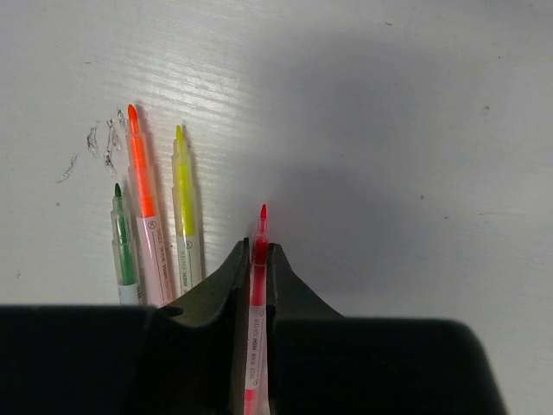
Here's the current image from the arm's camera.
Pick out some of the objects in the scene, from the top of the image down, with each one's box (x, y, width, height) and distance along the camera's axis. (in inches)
- orange highlighter: [128, 105, 46, 202], 6.2 in
- yellow highlighter: [171, 125, 32, 169], 6.1 in
- green highlighter: [111, 183, 31, 122], 5.9 in

